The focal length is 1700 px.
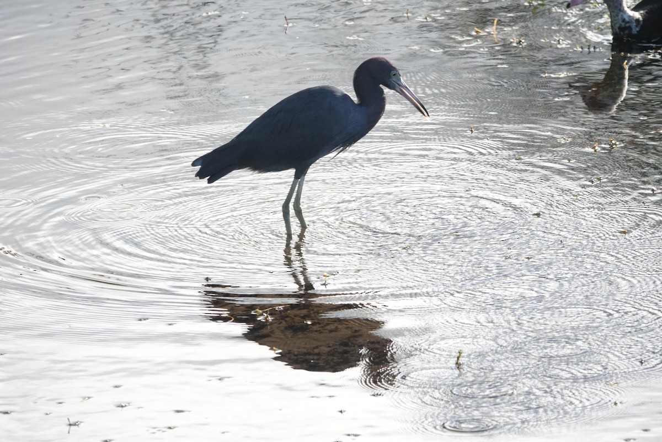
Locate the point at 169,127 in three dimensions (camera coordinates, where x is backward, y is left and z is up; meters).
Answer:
(-17.14, 1.62, 0.94)

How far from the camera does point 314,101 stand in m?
13.0

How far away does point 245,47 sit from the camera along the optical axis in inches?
845

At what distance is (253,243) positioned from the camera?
41.7 ft

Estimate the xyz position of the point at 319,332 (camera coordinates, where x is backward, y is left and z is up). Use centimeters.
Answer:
(-1017, 7, -66)

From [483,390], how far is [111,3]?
17.9 m

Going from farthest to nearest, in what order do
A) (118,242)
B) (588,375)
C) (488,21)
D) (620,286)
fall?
(488,21)
(118,242)
(620,286)
(588,375)

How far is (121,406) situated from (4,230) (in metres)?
4.95

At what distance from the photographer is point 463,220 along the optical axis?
41.8ft

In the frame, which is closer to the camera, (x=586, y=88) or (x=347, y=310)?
(x=347, y=310)

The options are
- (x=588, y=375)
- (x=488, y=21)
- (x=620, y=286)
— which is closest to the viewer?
(x=588, y=375)

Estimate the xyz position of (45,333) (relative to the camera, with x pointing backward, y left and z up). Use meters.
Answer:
(-10.15, 1.70, -0.67)

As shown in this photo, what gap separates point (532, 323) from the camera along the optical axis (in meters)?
9.83

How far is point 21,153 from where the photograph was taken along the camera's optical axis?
634 inches

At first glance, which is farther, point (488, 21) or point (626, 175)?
point (488, 21)

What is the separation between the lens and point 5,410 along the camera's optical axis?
837 cm

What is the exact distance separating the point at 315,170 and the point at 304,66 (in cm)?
480

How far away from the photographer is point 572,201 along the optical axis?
1308 centimetres

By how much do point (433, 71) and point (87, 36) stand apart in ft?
18.6

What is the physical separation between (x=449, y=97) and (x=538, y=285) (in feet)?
24.1

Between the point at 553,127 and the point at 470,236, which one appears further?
the point at 553,127

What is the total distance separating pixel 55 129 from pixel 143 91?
2.09 meters

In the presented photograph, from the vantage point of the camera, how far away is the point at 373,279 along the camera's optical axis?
36.9 ft
